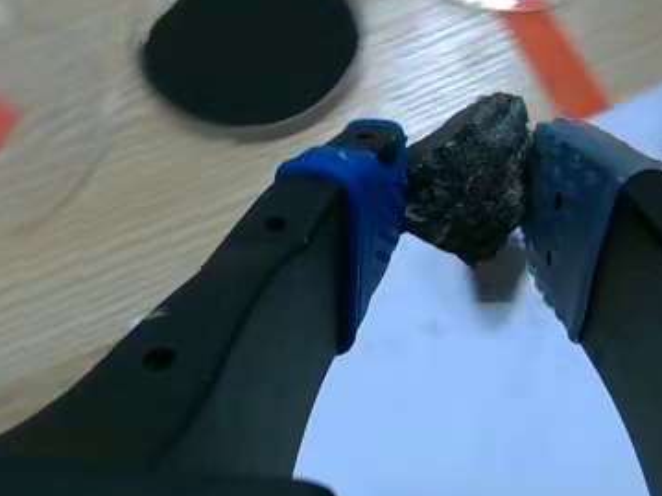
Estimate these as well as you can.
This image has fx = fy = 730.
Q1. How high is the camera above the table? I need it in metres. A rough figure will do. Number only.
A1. 0.24

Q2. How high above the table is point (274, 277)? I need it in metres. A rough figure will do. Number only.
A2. 0.15

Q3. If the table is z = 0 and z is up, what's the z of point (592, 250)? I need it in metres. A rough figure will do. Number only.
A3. 0.13

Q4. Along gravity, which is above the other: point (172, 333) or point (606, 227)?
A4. point (172, 333)

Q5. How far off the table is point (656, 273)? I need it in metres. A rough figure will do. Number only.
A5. 0.14

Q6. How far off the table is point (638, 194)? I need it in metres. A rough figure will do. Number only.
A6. 0.14

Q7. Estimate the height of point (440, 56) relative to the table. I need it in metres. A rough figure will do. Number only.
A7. 0.00

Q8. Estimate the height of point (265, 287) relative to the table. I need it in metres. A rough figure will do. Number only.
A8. 0.15

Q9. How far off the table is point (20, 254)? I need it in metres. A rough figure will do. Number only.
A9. 0.00

